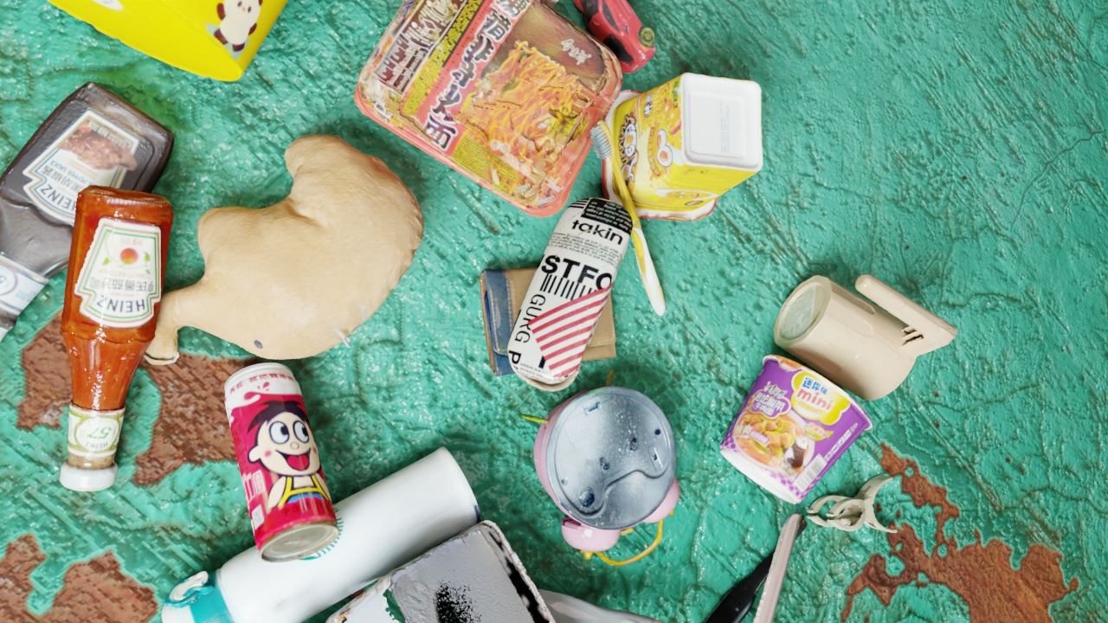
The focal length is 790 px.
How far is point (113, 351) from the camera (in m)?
0.510
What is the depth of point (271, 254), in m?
0.546
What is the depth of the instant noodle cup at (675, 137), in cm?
68.3
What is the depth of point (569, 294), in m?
0.616
